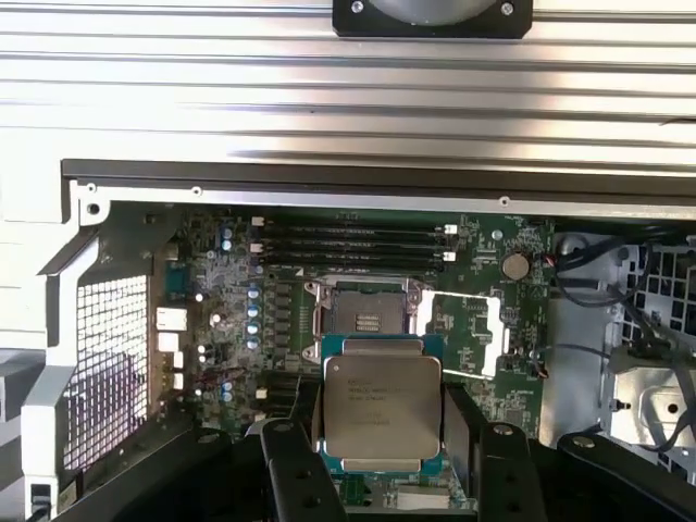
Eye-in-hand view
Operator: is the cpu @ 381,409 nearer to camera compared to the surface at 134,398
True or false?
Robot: true
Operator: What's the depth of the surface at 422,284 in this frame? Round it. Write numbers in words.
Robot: thirty-four centimetres
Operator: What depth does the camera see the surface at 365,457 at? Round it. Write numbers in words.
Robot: sixteen centimetres
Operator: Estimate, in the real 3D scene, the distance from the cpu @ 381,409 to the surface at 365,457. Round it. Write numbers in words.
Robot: two centimetres
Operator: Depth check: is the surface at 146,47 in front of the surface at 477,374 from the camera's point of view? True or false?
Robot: true
